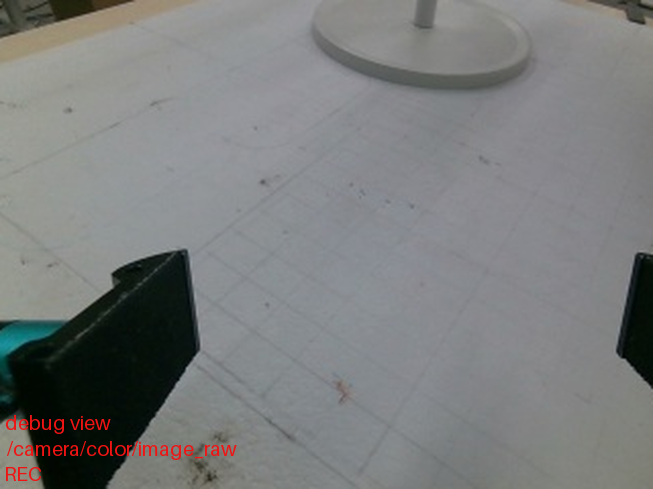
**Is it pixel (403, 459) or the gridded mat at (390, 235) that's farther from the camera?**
gridded mat at (390, 235)

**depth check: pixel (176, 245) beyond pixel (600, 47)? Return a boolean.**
False

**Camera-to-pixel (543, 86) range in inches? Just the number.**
14.7

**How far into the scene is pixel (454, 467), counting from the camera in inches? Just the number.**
6.2

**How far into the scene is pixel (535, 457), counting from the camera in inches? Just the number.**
6.3

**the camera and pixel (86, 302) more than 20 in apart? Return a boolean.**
False

